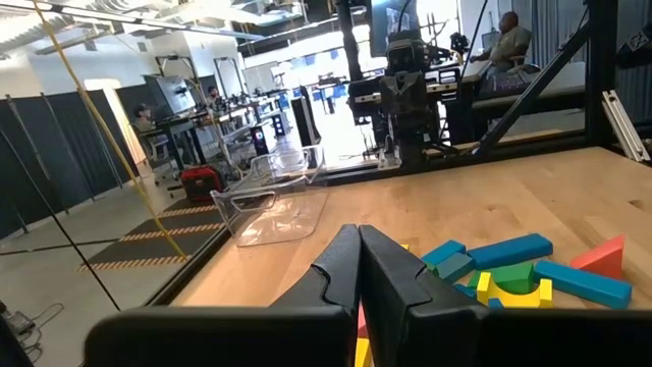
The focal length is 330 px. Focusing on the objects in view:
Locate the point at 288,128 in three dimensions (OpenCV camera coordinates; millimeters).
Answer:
(-571, -829, 4765)

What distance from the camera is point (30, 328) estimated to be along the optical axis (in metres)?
2.087

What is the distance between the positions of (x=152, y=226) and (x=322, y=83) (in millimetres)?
2586

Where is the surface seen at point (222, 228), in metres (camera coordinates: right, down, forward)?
(-0.202, 0.080, 0.629)

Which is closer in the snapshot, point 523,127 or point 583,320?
point 583,320

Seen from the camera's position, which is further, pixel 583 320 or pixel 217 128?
pixel 217 128

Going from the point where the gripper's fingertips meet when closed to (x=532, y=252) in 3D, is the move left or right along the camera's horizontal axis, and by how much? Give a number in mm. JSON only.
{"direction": "right", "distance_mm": 223}

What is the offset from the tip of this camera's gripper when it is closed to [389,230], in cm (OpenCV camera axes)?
(8.5, 5.0, 40.6)

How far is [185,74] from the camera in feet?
14.904

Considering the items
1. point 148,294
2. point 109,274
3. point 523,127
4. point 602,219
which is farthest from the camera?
point 109,274

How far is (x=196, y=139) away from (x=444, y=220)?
13.771 feet

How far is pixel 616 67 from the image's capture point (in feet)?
2.059

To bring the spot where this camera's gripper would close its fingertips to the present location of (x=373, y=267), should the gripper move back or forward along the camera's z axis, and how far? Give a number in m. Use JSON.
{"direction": "back", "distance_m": 0.026}

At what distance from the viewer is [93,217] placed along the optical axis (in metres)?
4.313

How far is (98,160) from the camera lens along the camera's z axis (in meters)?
4.930

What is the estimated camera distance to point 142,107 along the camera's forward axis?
4194mm

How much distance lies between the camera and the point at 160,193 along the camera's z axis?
4652 mm

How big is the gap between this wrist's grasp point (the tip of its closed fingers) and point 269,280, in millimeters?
378

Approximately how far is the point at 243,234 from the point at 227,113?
408.1 cm

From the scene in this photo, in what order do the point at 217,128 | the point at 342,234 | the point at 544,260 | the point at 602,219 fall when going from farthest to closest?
the point at 217,128, the point at 602,219, the point at 544,260, the point at 342,234

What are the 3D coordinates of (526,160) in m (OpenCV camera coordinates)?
(0.400, -0.053, 0.663)

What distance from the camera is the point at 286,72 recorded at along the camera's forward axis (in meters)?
4.456

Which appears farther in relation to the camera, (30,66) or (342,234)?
(30,66)

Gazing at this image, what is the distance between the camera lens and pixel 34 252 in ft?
11.674

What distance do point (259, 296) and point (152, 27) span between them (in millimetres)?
4984

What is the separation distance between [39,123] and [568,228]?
574.1 centimetres

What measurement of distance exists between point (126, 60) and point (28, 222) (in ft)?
8.216
